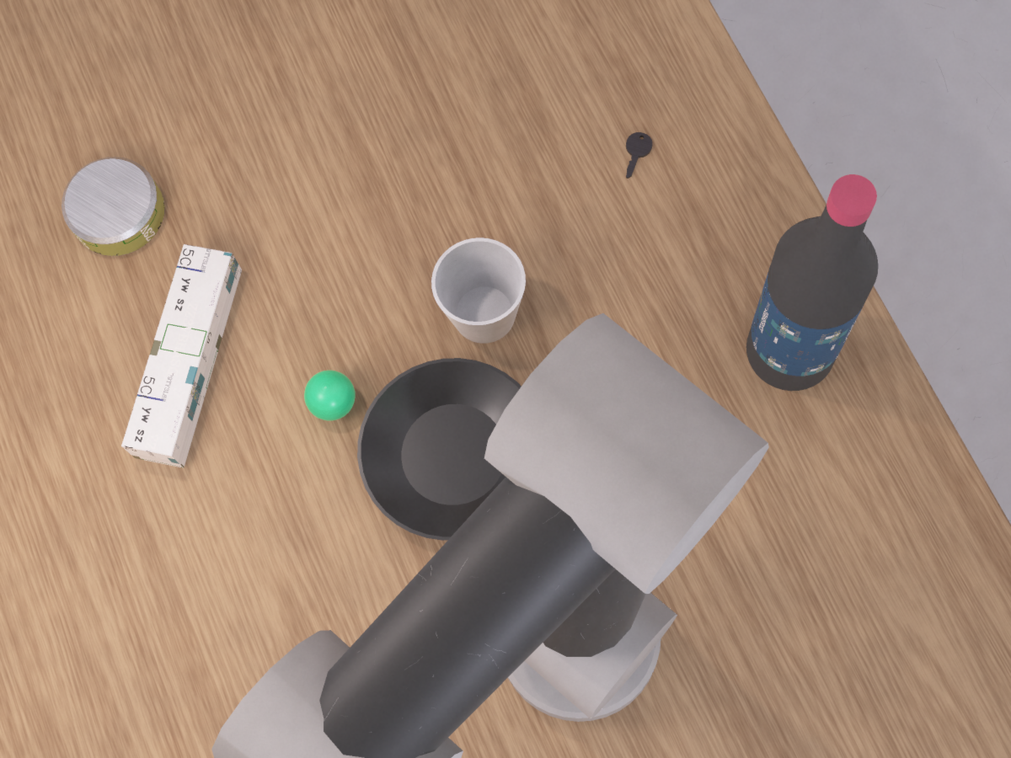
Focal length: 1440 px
**Estimate how far from the lens the bottle at [815, 290] is. A rough figure will do. Tell me briefly.**
I'd estimate 1029 millimetres.

**How far is the cup at [479, 288] from me, looking through this camera? A rough figure will do. Tell me briefly.**
Somewhere near 1258 millimetres.

**From the camera, how far is the box at [182, 356]? A rough figure will do. Tell me briefly.**
The camera is 1214 millimetres from the box at [182, 356].

**What is the Euclidean distance between the cup at [479, 288] and point [41, 434]? A rough figure will do. Tell me briefly.**
Looks like 399 millimetres.

**How far is the ball at [329, 395] from where the picture was taken? A rough figure will do. Tell me briefly.**
The camera is 1194 millimetres from the ball at [329, 395].

**Depth of point [3, 683] from the viewer? A rough figure will do. Tell me briefly.**
About 1174 millimetres.

**how about point [863, 500], is it farther than 600 millimetres from the camera
Write 1 for yes and 0 for no.**
1

**Tell me the distance from the viewpoint to point [387, 458]. A rough figure will do. Tell me briefly.**
Depth: 1207 millimetres.

